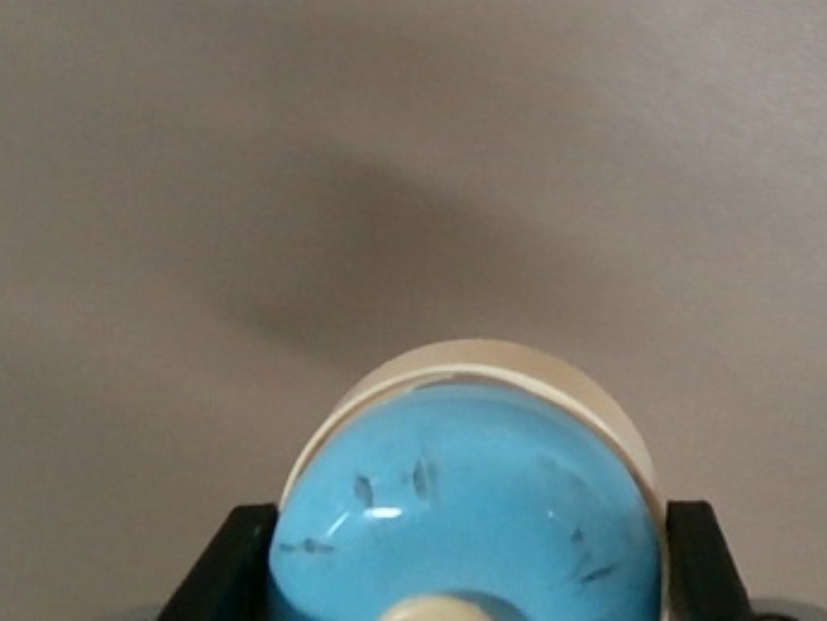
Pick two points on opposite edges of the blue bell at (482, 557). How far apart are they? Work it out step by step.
Actual span ≈ 5.7 cm
Opposite edges: (270, 557), (667, 557)
Span in pixels = 667 − 270 = 397 px
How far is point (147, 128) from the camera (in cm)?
29.3
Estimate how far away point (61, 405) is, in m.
0.311
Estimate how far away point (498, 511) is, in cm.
12.2
